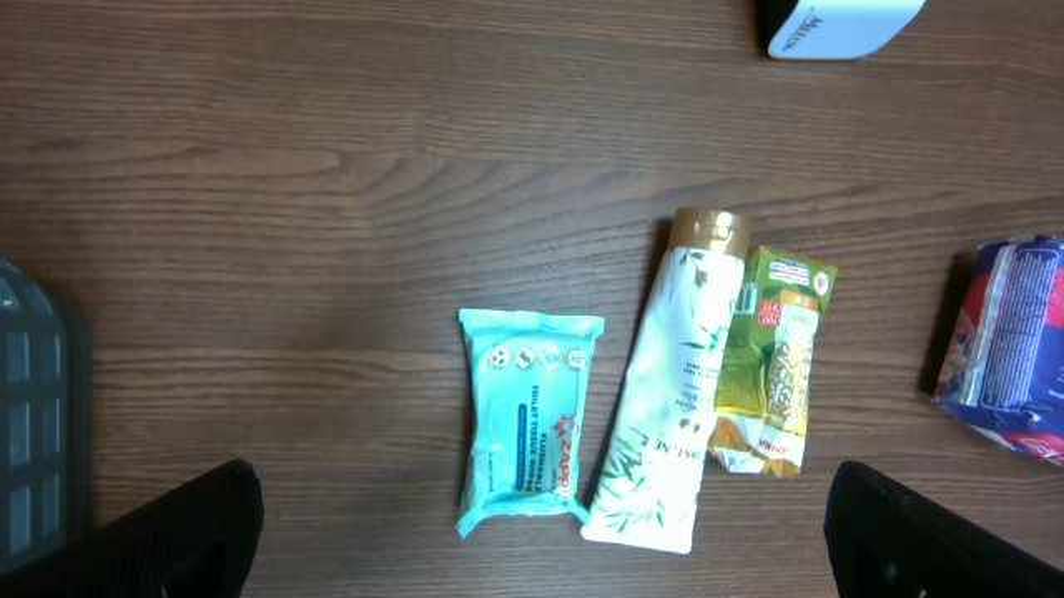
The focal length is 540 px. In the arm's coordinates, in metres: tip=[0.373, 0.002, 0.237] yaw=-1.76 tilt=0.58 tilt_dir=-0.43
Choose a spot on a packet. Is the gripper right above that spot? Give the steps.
Packet: pixel (529, 349)
Where the gripper would land: (474, 397)
Gap right in the picture: about 0.032 m
Gap up in the picture: about 0.028 m
Picture right, in the arm's axes = (cos(yaw), sin(yaw)) = (cos(-1.76), sin(-1.76)) = (-0.188, -0.982)
Picture up, in the arm's axes = (-sin(yaw), cos(yaw)) = (0.982, -0.188)
Move = gap right * picture right + gap up * picture up = 0.032 * (-0.188, -0.982) + 0.028 * (0.982, -0.188) = (0.021, -0.037) m
Target = tip + move = (0.373, 0.002) + (0.021, -0.037) = (0.394, -0.035) m
Length of the move = sqrt(0.021^2 + (-0.037)^2) = 0.043 m
Lined up (within 0.02 m)? 0.043 >= 0.02, so no
